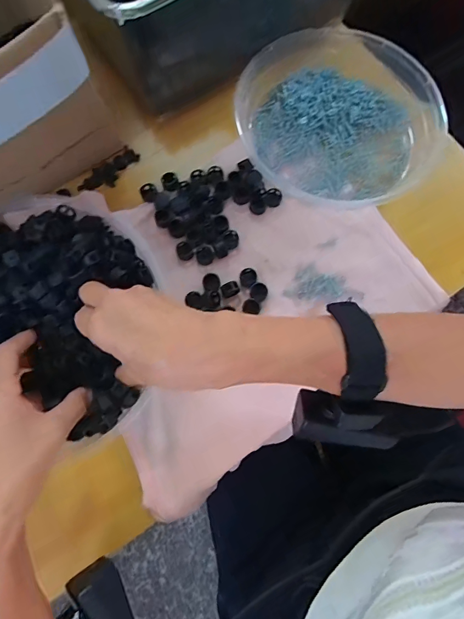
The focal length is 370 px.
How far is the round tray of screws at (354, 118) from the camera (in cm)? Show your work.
Opposite edges: (234, 118), (448, 118)
True span: about 21.9 cm
Span in pixels = 448 - 234 = 214 px
Depth = focal length * true span / span in pixels = 370 * 21.9 / 214 = 37.9 cm
